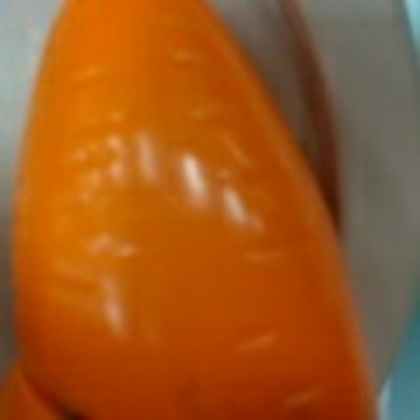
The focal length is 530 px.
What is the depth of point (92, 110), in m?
0.043
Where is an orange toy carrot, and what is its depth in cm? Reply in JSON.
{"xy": [176, 257], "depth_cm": 4.1}
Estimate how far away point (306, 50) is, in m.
0.061
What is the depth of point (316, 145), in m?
0.064
